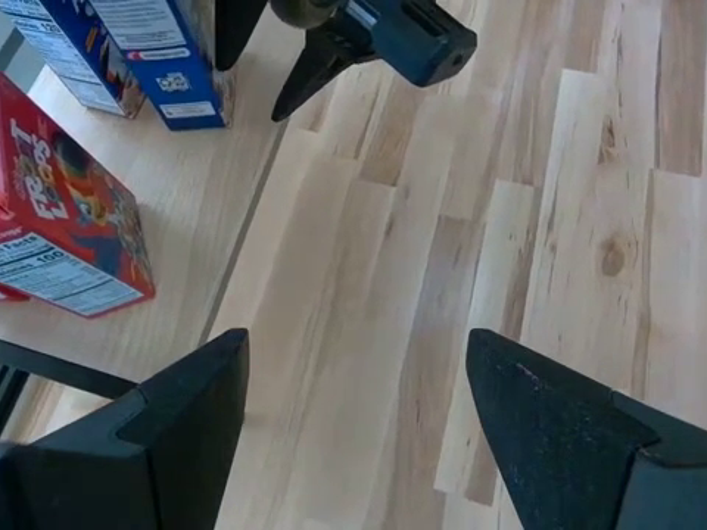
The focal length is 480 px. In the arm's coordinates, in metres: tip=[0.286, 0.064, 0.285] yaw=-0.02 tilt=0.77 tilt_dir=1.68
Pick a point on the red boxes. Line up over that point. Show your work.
Red boxes: pixel (9, 192)
Where the gripper would land: (382, 440)
Error right in the image ≈ -0.129 m
Error up in the image ≈ 0.070 m
Image right, in the arm's axes = (cos(yaw), sin(yaw)) = (cos(-0.02), sin(-0.02)) = (1.000, -0.020)
Image up, in the arm's axes = (-sin(yaw), cos(yaw)) = (0.020, 1.000)
Move = error right · image right + error up · image up = -0.129 · (1.000, -0.020) + 0.070 · (0.020, 1.000) = (-0.128, 0.073) m
Goal = tip + move = (0.286, 0.064) + (-0.128, 0.073) = (0.158, 0.137) m
Distance to move = √((-0.128)² + 0.073²) = 0.147 m
Lined up before the move (within 0.02 m)? 0.147 ≥ 0.02, so no
